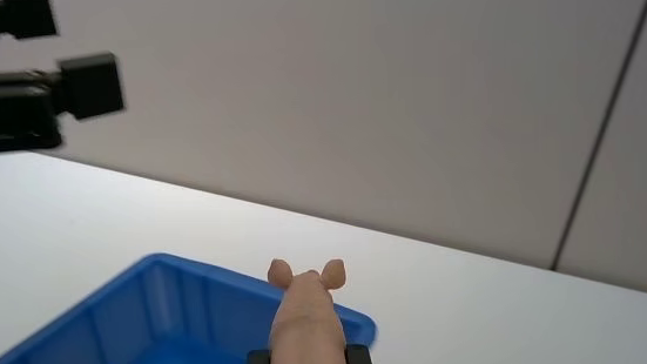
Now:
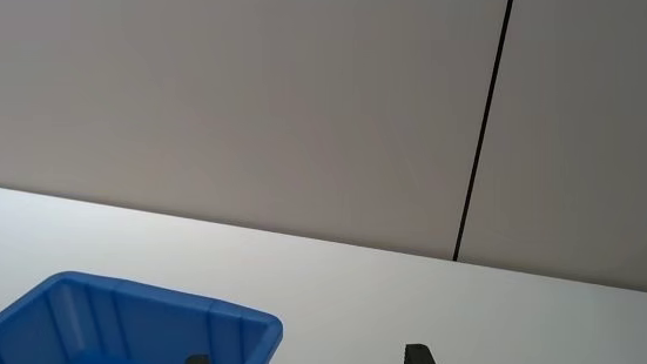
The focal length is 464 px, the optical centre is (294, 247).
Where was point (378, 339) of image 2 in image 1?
[469, 349]
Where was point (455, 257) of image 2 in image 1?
[553, 267]
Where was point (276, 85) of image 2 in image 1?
[374, 74]
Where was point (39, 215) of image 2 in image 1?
[130, 195]
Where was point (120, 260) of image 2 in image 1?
[205, 244]
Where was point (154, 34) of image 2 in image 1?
[253, 20]
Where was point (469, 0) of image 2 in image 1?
out of view
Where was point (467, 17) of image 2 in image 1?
[601, 1]
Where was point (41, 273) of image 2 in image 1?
[133, 251]
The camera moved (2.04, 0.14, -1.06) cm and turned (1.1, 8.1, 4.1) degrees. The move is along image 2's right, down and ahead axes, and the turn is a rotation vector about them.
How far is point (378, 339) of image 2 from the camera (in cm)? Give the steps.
Match in image 1: (469, 349)
Lens distortion: small
Without the rotation = (469, 349) rotated by (-1.1, -8.1, -4.1) degrees = (405, 344)
Shift in x = 405 - 378 = 27 px
Pixels from centre = 405 - 294 = 111 px
Depth = (focal length · move right - pixels from centre · move ahead) / shift = (464 · 2.04 - 111 · (-1.06)) / 27 = (946.56 - (-117.66)) / 27 = 1064.22 / 27 = 39.4 cm
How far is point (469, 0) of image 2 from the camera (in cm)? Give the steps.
Match in image 1: out of view, so can't triangulate
Depth ≈ 38.8 cm
